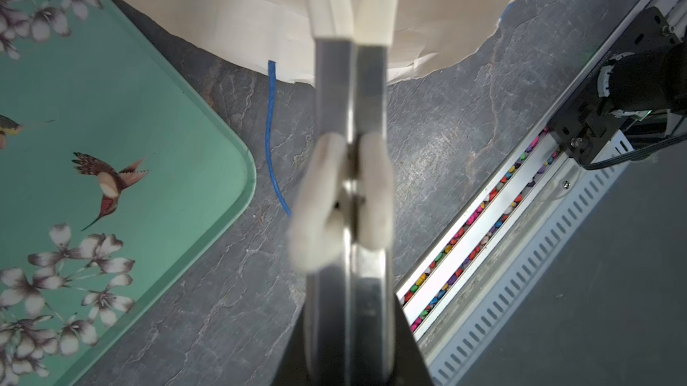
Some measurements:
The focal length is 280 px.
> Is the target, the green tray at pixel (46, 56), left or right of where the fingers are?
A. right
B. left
B
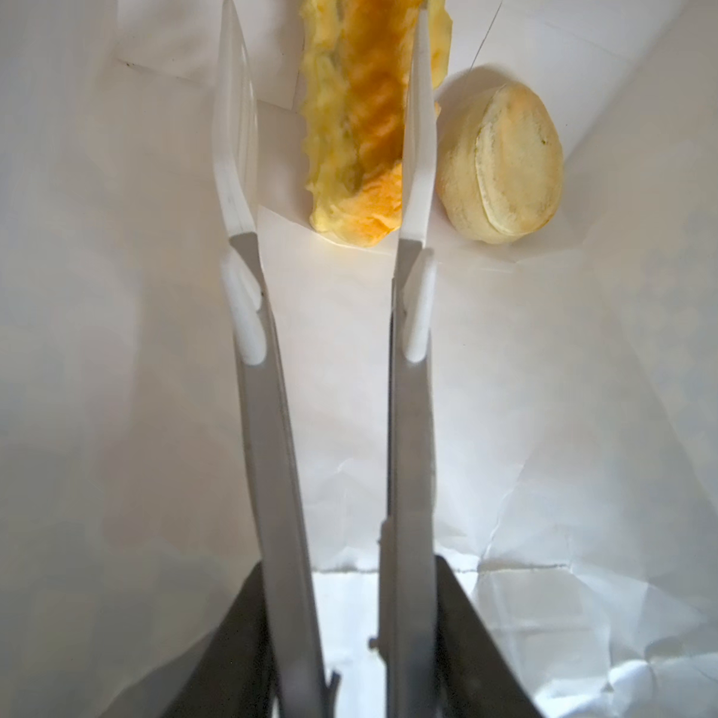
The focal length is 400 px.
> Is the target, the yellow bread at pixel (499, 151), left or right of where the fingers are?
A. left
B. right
B
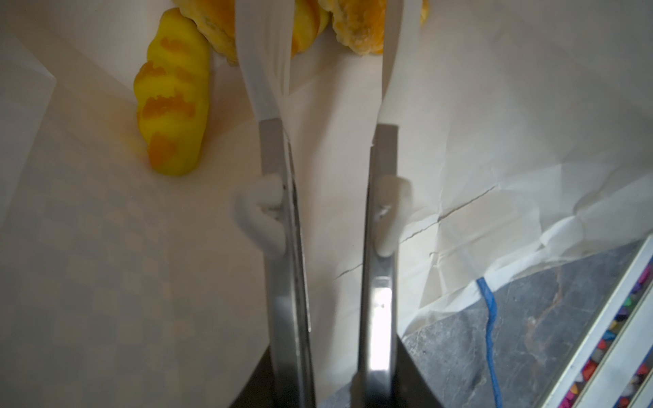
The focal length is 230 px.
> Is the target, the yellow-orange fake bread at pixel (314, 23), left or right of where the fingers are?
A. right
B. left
B
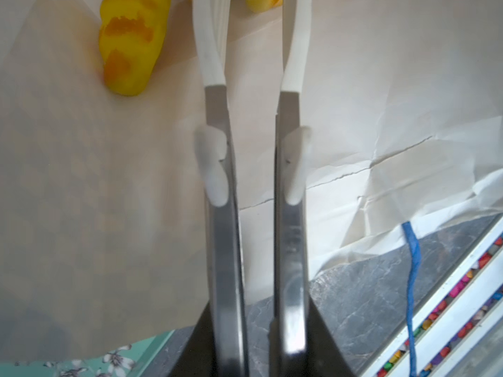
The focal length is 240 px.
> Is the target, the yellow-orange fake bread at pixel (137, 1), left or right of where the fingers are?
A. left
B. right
A
